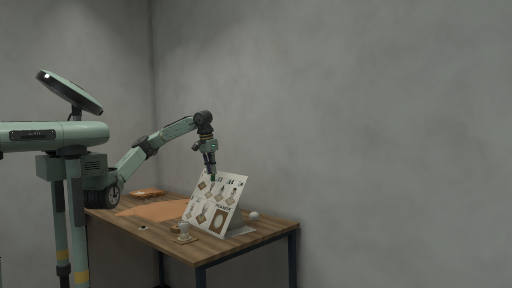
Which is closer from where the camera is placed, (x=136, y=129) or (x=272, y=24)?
(x=272, y=24)

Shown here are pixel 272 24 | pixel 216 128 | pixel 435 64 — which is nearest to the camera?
pixel 435 64

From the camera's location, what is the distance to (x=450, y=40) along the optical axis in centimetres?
114.5

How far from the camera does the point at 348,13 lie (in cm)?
141.1

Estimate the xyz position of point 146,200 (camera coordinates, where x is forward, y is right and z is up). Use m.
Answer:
(2.267, -0.758, -0.391)

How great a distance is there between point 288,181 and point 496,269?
911 millimetres

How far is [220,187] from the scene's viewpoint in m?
1.637

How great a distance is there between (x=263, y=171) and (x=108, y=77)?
4.597 ft

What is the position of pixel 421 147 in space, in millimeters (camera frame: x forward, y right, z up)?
(1235, 624, -13)

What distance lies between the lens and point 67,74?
219.9cm

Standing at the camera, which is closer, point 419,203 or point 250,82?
point 419,203

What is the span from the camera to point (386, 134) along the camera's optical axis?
1.327 m

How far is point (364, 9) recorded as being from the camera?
4.458 feet

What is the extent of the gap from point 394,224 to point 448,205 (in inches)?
8.77

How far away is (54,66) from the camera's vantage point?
7.036 ft

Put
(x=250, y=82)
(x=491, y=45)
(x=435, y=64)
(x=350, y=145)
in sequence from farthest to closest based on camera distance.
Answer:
(x=250, y=82) → (x=350, y=145) → (x=435, y=64) → (x=491, y=45)

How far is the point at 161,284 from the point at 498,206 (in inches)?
95.29

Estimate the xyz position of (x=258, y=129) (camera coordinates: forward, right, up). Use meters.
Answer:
(1.841, 0.014, 0.082)

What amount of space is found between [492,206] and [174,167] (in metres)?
2.002

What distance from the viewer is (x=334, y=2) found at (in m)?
1.455

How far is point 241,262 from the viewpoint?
2019mm

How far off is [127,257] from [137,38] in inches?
66.56

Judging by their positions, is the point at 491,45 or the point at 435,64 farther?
the point at 435,64
